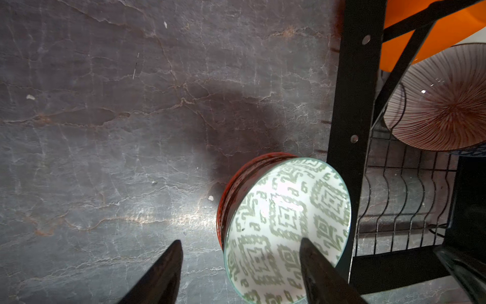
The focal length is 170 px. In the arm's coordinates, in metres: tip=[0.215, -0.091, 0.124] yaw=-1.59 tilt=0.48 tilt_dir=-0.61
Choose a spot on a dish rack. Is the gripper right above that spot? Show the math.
Dish rack: pixel (349, 105)
Going straight down, the gripper lands at: (228, 219)
Offset right in the picture ≈ 0.140 m
Offset up in the picture ≈ 0.090 m
Picture right, in the arm's axes = (cos(yaw), sin(yaw)) = (cos(-1.59), sin(-1.59)) = (-0.019, -1.000)
Picture up, in the arm's axes = (-sin(yaw), cos(yaw)) = (1.000, -0.019)
Move = offset right × picture right + offset up × picture up = 0.140 × (-0.019, -1.000) + 0.090 × (1.000, -0.019) = (0.087, -0.142) m
New position = tip + move = (0.215, -0.091) + (0.087, -0.142) = (0.302, -0.233) m
Length of the move = √(0.087² + (-0.142)²) = 0.167 m
Lined up (within 0.02 m)? 0.167 ≥ 0.02, so no
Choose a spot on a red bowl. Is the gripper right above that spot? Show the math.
Red bowl: pixel (234, 181)
Going straight down, the gripper lands at: (228, 219)
Offset right in the picture ≈ 0.010 m
Offset up in the picture ≈ 0.020 m
Picture right, in the arm's axes = (cos(yaw), sin(yaw)) = (cos(-1.59), sin(-1.59)) = (-0.019, -1.000)
Picture up, in the arm's axes = (-sin(yaw), cos(yaw)) = (1.000, -0.019)
Move = offset right × picture right + offset up × picture up = 0.010 × (-0.019, -1.000) + 0.020 × (1.000, -0.019) = (0.020, -0.010) m
New position = tip + move = (0.215, -0.091) + (0.020, -0.010) = (0.235, -0.101) m
Length of the move = √(0.020² + (-0.010)²) = 0.022 m
Lined up (within 0.02 m)? 0.022 ≥ 0.02, so no
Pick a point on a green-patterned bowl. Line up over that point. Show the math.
Green-patterned bowl: pixel (286, 210)
Going straight down, the gripper lands at: (228, 219)
Offset right in the picture ≈ 0.071 m
Offset up in the picture ≈ -0.017 m, ignoring height (the point only appears above the landing spot because of the viewpoint)
Picture right, in the arm's axes = (cos(yaw), sin(yaw)) = (cos(-1.59), sin(-1.59)) = (-0.019, -1.000)
Picture up, in the arm's axes = (-sin(yaw), cos(yaw)) = (1.000, -0.019)
Move = offset right × picture right + offset up × picture up = 0.071 × (-0.019, -1.000) + (-0.017) × (1.000, -0.019) = (-0.018, -0.071) m
New position = tip + move = (0.215, -0.091) + (-0.018, -0.071) = (0.197, -0.162) m
Length of the move = √((-0.018)² + (-0.071)²) = 0.073 m
Lined up before moving (within 0.02 m)? 0.073 ≥ 0.02, so no
